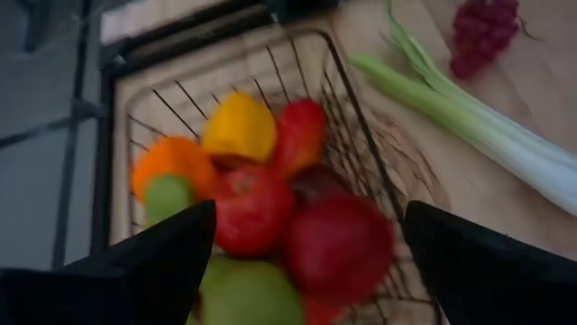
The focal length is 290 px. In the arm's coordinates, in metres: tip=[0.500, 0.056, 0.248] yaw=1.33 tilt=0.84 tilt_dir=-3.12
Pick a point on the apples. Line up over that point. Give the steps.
Apples: pixel (338, 246)
Spot straight below the gripper: (344, 253)
Offset right in the image ≈ -0.004 m
Offset up in the image ≈ 0.005 m
Image right, in the arm's axes = (cos(yaw), sin(yaw)) = (cos(1.33), sin(1.33)) = (0.238, 0.971)
Image up, in the arm's axes = (-sin(yaw), cos(yaw)) = (-0.971, 0.238)
Move = offset right · image right + offset up · image up = -0.004 · (0.238, 0.971) + 0.005 · (-0.971, 0.238) = (-0.006, -0.003) m
Goal = tip + move = (0.500, 0.056) + (-0.006, -0.003) = (0.494, 0.053) m
Distance to move = √((-0.006)² + (-0.003)²) = 0.007 m
Lined up before moving (within 0.02 m)? 0.007 < 0.02, so yes
